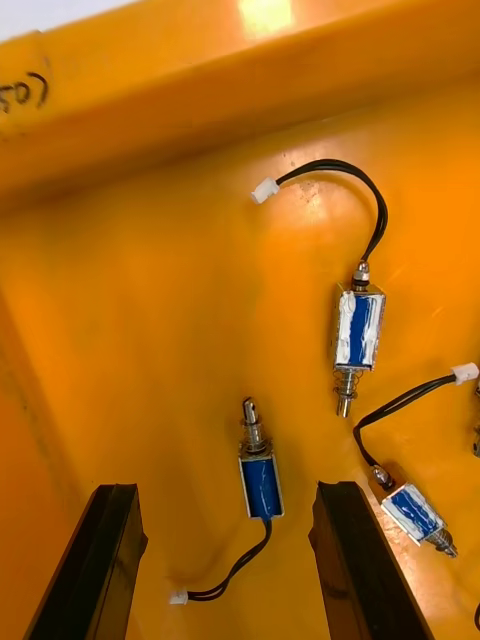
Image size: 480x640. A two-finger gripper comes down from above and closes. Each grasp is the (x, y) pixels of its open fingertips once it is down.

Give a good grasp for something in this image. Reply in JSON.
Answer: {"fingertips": [[215, 504], [300, 519]]}

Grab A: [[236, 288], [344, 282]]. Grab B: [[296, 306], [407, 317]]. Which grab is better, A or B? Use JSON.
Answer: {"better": "B", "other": "finger_hits_object"}

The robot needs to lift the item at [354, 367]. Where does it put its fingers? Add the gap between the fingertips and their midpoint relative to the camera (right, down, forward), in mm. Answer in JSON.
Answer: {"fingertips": [[310, 342], [390, 333]], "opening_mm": 31, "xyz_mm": [46, 11, 152]}

